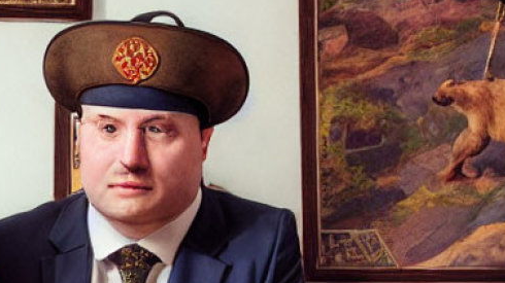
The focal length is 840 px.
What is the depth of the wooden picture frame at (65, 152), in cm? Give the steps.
Edges: (57, 104), (57, 200)
True size ≈ 25.6 cm
Size in pixels = 200 - 104 = 96 px
Depth = focal length × true size / size in pixels = 840 × 25.6 / 96 = 224.0 cm
